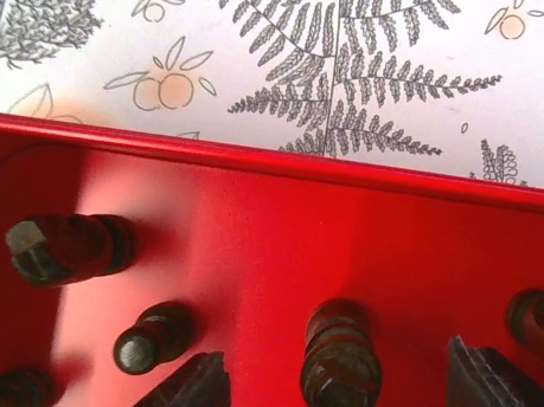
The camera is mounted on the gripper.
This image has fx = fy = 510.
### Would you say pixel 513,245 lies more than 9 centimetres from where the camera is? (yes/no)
yes

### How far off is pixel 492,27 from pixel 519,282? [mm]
74 millimetres

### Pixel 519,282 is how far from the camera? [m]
0.135 metres

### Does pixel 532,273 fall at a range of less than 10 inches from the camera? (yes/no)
yes

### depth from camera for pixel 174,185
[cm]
14.8 centimetres

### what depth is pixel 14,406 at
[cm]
13.7 centimetres

